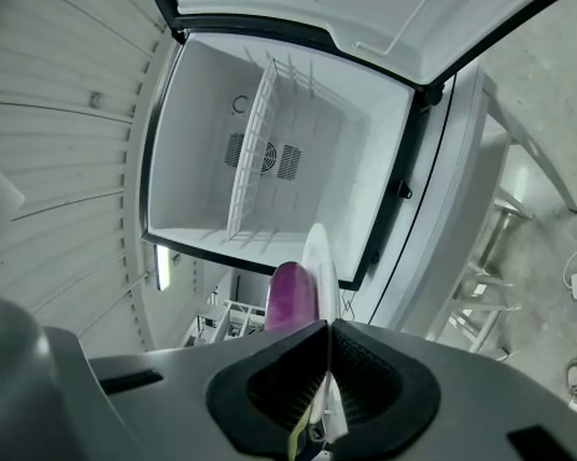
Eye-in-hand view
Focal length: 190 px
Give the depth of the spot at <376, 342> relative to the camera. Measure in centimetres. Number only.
6.9
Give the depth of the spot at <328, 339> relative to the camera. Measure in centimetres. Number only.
9.7
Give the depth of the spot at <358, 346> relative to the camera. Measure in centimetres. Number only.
7.2
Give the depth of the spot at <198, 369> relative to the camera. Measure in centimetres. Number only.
5.6
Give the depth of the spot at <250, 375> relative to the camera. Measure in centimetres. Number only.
5.5
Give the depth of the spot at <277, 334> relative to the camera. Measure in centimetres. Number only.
8.5
